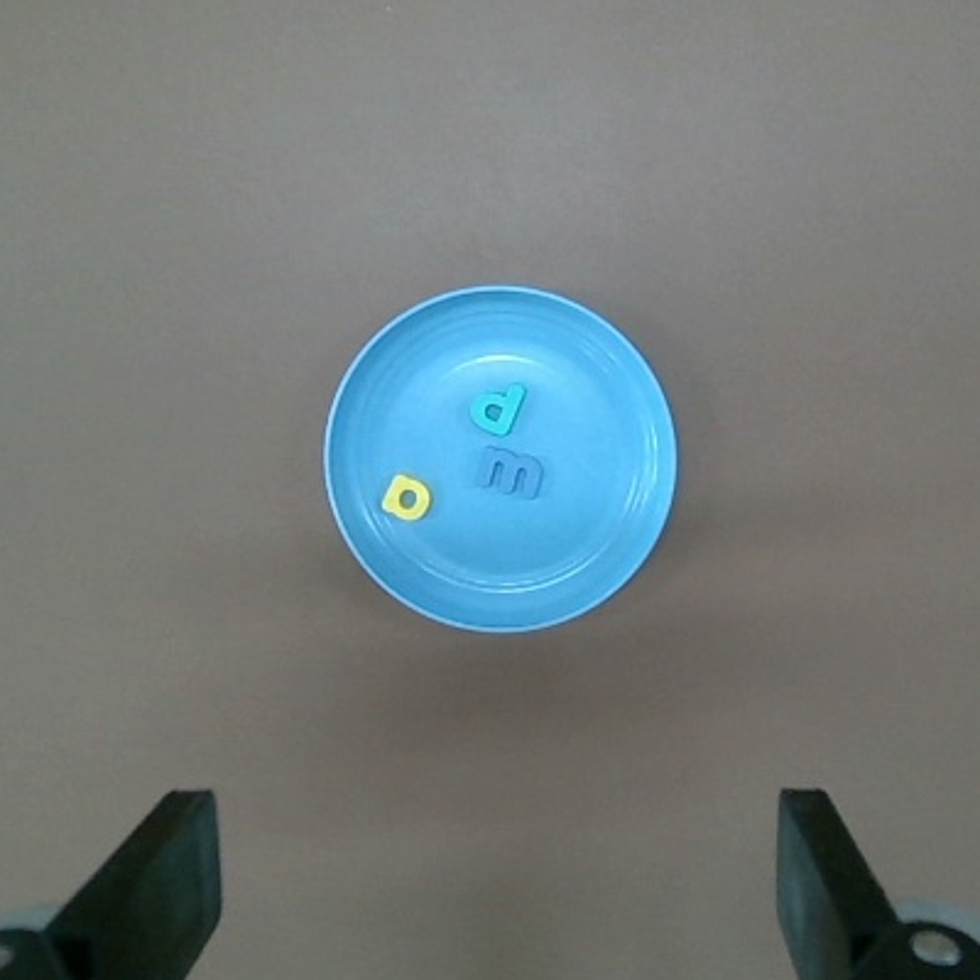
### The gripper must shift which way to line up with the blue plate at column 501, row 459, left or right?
left

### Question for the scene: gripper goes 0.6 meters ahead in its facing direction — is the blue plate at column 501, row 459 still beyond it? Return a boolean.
False

